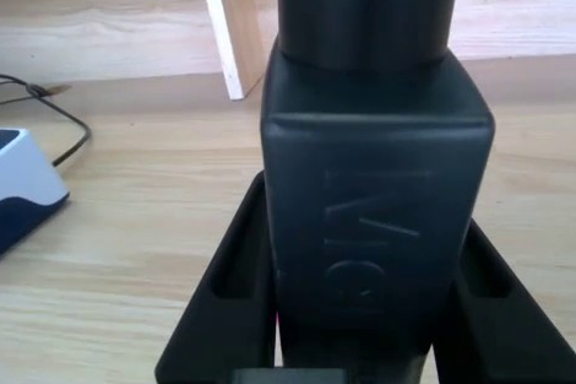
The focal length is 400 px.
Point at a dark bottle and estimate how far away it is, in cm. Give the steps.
Location: (378, 124)
Edge pixels: (265, 160), (485, 160)
Span in pixels = 485 − 265 = 220 px
Real span ≈ 3.3 cm
Distance = focal length × real span / span in pixels = 400 × 3.3 / 220 = 6.0 cm
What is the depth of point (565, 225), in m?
0.253
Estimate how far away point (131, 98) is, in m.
0.538
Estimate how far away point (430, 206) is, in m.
0.065
